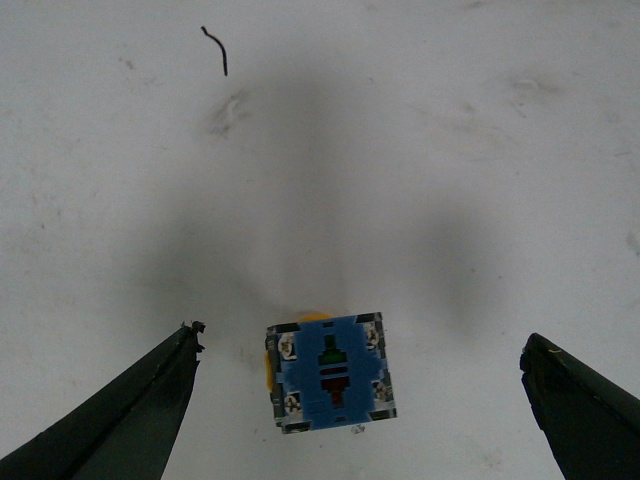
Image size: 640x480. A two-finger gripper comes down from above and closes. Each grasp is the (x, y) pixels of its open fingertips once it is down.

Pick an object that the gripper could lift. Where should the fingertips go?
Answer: [[237, 378], [400, 357]]

